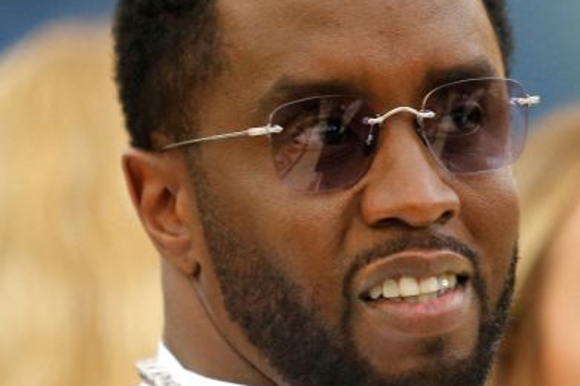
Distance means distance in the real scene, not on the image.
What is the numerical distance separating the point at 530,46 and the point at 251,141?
10498 millimetres

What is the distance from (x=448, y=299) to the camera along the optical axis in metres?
4.53

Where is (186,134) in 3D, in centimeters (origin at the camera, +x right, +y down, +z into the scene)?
(-14, -8, 470)

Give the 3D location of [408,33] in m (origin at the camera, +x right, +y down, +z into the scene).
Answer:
(0.15, -0.20, 4.55)

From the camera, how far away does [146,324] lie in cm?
745

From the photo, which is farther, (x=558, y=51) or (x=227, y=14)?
(x=558, y=51)

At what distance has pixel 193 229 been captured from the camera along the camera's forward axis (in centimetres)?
474

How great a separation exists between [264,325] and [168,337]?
1.31 feet

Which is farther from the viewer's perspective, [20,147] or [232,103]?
[20,147]

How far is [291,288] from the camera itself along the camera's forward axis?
4.51m

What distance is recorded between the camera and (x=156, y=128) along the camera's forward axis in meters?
4.83

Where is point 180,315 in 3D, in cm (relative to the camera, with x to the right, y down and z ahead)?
(-15, 17, 485)

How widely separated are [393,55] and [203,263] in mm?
413

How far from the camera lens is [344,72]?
4481 mm

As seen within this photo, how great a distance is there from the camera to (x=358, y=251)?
446cm

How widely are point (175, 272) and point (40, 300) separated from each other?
2639 mm

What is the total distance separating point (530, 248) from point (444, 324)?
361 cm

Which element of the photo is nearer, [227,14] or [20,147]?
[227,14]

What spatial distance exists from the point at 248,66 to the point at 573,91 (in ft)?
34.5

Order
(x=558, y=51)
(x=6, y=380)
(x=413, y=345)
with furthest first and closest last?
(x=558, y=51)
(x=6, y=380)
(x=413, y=345)

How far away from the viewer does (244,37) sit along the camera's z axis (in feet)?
14.9

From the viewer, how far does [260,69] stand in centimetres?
453

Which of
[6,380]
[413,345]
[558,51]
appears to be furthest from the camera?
[558,51]
